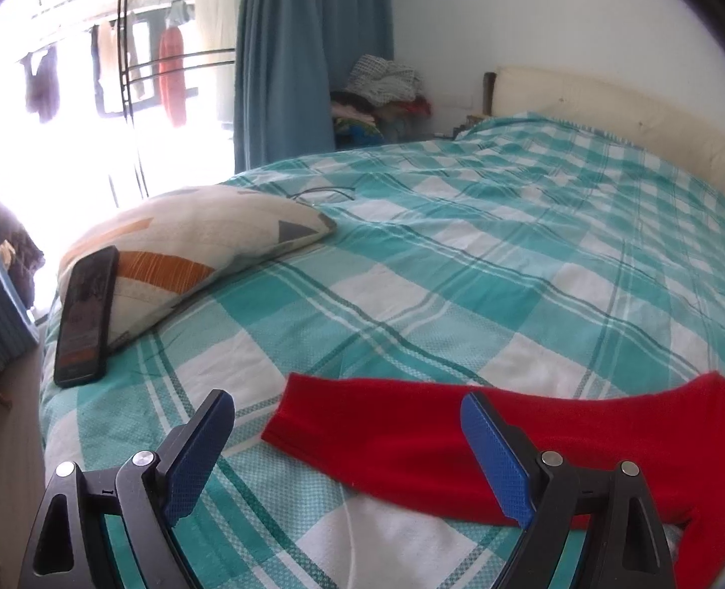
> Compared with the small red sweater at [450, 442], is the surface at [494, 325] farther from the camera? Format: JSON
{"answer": true}
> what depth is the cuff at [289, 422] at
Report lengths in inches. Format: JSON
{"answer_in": 7.3}
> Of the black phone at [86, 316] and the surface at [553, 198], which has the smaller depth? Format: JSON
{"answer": "black phone at [86, 316]"}
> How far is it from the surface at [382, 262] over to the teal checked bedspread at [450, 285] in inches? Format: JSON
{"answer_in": 3.4}
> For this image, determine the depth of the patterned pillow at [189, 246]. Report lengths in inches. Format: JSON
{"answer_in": 11.9}
